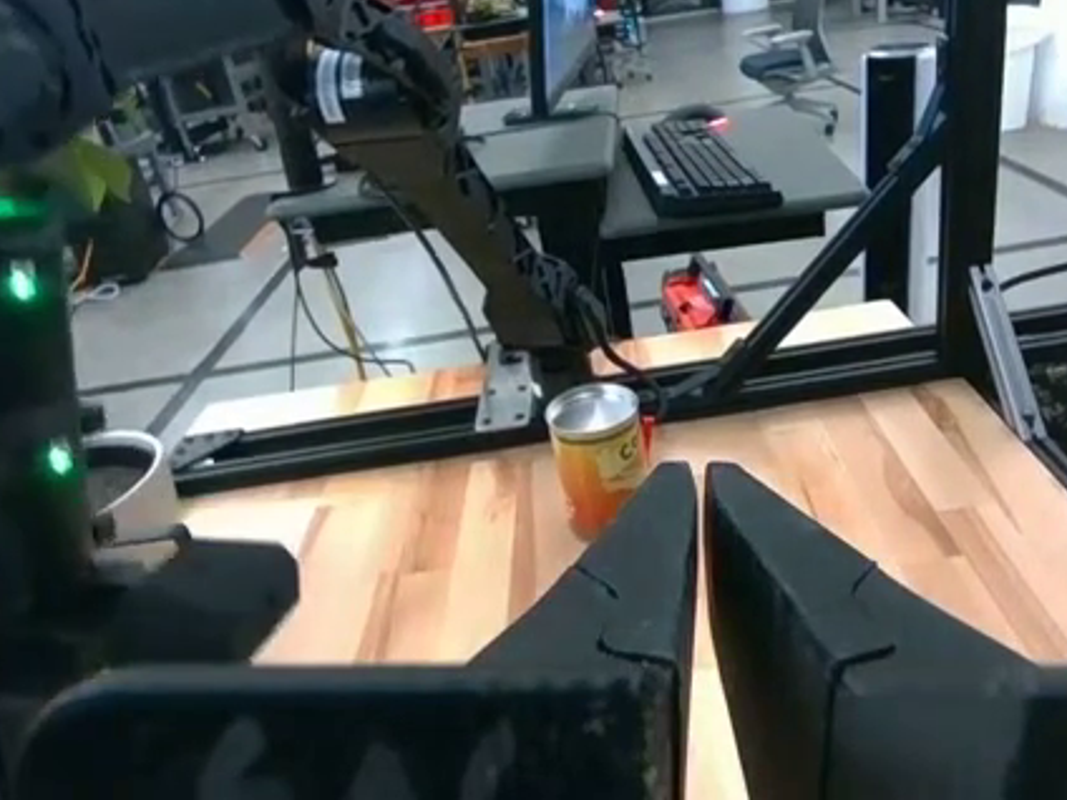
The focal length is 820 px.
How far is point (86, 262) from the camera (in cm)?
408.9
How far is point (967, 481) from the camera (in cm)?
61.0
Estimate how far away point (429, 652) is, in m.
0.529
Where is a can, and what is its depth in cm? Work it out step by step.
Pixel: (597, 431)
Edge pixels: (556, 467), (645, 449)
Size in the image = sqrt((645 - 556)^2 + (467 - 449)^2) = 91 px
Actual size ≈ 6.5 cm
Depth = focal length * actual size / size in the image = 820 * 6.5 / 91 = 58.6 cm
